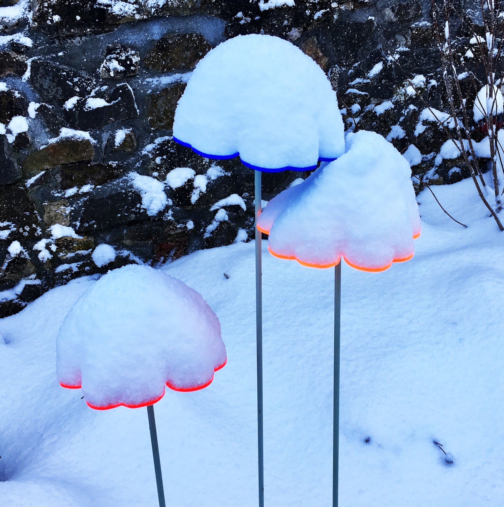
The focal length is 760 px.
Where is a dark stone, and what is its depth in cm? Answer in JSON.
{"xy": [108, 208], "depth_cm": 127.8}
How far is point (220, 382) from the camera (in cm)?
112.1
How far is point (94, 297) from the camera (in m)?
0.688
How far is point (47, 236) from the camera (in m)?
1.254
